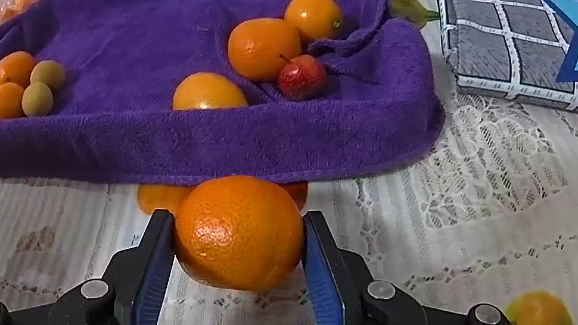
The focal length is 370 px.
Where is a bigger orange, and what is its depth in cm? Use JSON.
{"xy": [238, 230], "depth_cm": 10.0}
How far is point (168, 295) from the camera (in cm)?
13.5
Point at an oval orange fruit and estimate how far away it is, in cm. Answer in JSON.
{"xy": [314, 15], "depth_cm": 20.1}
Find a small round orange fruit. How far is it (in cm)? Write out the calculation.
Position in the image: (261, 44)
Opposite edges: (227, 49), (301, 49)
Span in pixels = 301 - 227 = 74 px
Actual span ≈ 4.0 cm
Depth = focal length * actual span / span in pixels = 370 * 4.0 / 74 = 20.0 cm
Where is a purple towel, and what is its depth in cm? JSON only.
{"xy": [129, 34], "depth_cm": 29.1}
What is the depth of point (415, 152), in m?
0.144
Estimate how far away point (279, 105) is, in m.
0.143
